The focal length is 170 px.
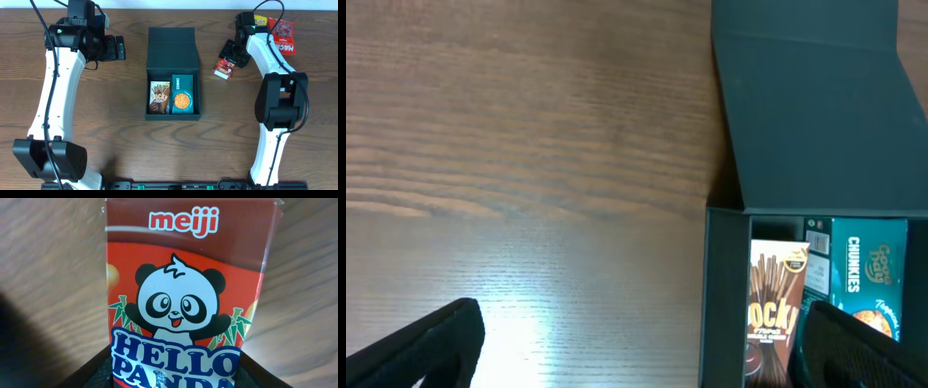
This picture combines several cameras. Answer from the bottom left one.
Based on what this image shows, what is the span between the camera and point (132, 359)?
0.07 meters

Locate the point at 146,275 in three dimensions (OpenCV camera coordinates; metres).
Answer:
(-0.008, -0.006, 0.061)

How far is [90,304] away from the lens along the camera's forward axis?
0.404ft

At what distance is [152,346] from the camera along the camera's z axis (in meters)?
0.06

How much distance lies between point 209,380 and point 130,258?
54 millimetres

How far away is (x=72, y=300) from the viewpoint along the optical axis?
0.12 metres

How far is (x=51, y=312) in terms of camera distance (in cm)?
13.2

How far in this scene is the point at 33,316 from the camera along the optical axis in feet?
0.45

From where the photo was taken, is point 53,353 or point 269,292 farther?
point 53,353

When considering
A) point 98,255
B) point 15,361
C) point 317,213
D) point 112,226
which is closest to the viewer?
point 112,226

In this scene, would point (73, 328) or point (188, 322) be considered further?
point (73, 328)

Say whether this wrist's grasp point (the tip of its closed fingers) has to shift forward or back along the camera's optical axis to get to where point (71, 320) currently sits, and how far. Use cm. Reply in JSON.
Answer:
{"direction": "forward", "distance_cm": 3.6}

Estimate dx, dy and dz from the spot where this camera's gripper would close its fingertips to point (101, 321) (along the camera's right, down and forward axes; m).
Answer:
(-0.048, -0.013, 0.032)

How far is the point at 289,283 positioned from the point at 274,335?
1.34 inches

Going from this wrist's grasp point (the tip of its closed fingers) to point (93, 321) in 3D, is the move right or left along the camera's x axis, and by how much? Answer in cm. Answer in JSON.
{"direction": "left", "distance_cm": 5.5}

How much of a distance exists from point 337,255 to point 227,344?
0.268 ft

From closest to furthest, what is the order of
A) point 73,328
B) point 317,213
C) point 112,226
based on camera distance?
1. point 112,226
2. point 317,213
3. point 73,328

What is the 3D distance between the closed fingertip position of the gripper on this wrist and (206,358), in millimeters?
37

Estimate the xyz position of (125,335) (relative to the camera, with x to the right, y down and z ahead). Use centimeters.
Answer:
(-1.6, 1.7, 6.6)

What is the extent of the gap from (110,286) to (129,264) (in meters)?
0.01

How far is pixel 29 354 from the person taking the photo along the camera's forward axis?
0.15m

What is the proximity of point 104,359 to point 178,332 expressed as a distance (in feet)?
0.12

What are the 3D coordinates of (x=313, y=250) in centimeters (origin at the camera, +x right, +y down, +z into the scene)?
(7.7, -2.2, 9.0)

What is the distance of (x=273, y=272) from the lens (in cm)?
9.6

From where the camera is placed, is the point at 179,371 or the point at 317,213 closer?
the point at 179,371

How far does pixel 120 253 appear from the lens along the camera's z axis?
6.1cm
